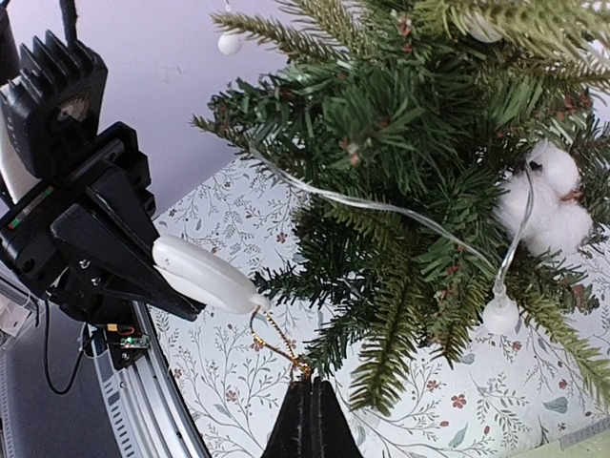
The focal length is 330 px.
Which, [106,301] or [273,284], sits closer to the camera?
[273,284]

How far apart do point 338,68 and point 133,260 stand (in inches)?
4.63

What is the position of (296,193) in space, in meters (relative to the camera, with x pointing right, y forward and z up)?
(-0.016, 0.530, 0.056)

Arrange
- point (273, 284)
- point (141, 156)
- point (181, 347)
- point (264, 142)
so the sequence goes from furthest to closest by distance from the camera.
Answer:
point (181, 347)
point (273, 284)
point (141, 156)
point (264, 142)

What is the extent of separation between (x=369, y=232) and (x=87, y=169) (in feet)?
0.46

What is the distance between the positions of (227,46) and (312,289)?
163 mm

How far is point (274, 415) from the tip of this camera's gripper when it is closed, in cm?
30.1

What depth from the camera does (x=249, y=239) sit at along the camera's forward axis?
0.50 m

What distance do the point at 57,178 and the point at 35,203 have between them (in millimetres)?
17

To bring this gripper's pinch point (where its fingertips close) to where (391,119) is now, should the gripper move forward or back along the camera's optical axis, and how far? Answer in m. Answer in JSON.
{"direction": "back", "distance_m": 0.021}

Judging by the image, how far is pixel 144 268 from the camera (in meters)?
0.13

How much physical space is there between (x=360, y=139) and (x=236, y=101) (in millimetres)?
62

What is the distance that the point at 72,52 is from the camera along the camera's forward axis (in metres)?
0.07

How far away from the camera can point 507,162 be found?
11.4 cm

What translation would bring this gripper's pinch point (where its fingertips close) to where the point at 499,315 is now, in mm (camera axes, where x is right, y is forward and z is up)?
(73, 13, 19)

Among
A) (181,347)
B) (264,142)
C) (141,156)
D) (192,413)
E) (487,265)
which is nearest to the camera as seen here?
(487,265)

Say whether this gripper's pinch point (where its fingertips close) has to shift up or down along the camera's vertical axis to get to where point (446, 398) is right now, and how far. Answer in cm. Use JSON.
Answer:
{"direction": "down", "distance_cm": 13.4}

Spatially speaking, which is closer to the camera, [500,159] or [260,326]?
[500,159]

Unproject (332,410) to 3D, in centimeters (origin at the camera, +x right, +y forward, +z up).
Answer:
(0.6, 7.3, -4.6)

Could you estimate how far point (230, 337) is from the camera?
0.41 metres

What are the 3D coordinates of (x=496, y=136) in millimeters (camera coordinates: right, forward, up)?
(76, 112, 36)

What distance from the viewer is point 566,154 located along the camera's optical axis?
0.12m

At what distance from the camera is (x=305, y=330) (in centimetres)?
39.4

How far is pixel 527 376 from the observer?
0.918 feet

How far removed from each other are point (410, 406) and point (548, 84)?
33.3 cm

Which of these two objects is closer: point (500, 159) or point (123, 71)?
point (500, 159)

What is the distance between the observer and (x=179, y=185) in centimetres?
66.1
